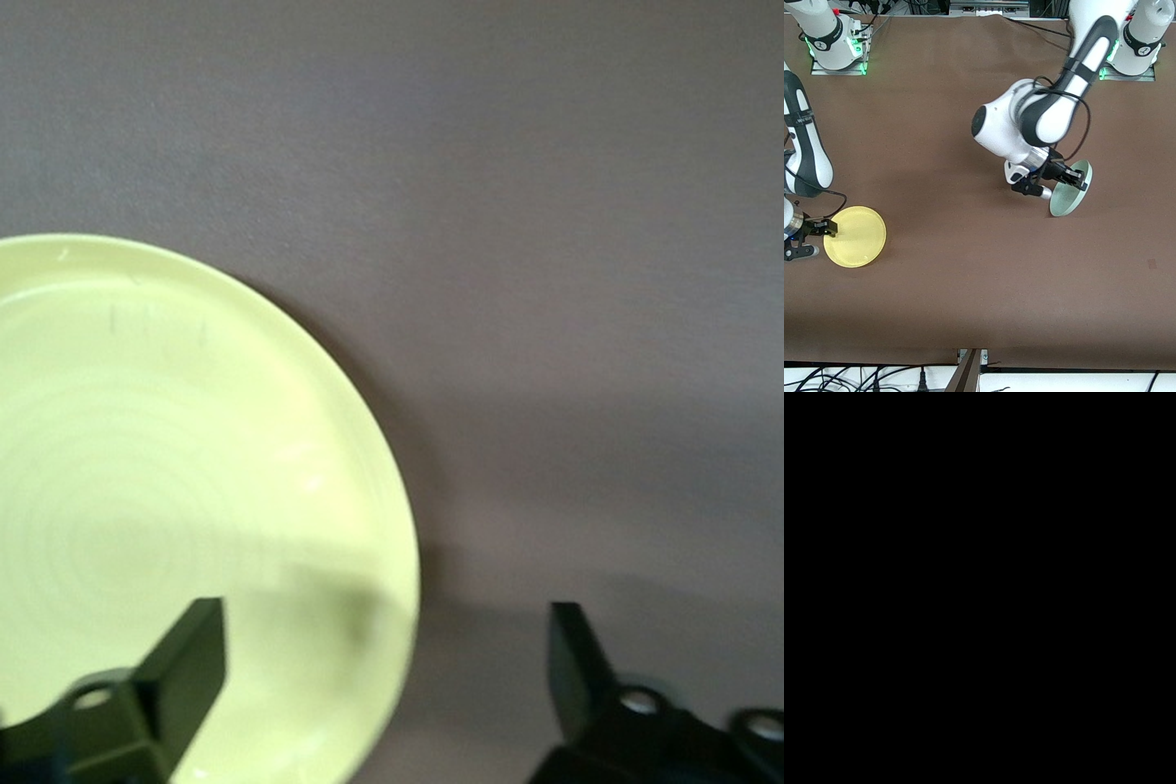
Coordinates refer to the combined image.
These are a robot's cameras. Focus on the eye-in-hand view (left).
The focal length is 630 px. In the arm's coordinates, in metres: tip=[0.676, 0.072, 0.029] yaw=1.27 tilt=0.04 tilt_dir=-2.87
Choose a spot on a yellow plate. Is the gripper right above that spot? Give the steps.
Yellow plate: pixel (121, 507)
Going straight down, the gripper lands at: (398, 597)
Offset right in the picture ~ -0.082 m
Offset up in the picture ~ 0.026 m
Picture right, in the arm's axes = (cos(yaw), sin(yaw)) = (cos(1.27), sin(1.27)) = (0.296, 0.955)
Picture up, in the arm's axes = (-sin(yaw), cos(yaw)) = (-0.955, 0.296)
Move = offset right * picture right + offset up * picture up = -0.082 * (0.296, 0.955) + 0.026 * (-0.955, 0.296) = (-0.049, -0.071) m
Goal = tip + move = (0.676, 0.072) + (-0.049, -0.071) = (0.627, 0.001) m
Length of the move = sqrt((-0.049)**2 + (-0.071)**2) = 0.086 m
Lined up (within 0.02 m)? 0.086 >= 0.02, so no
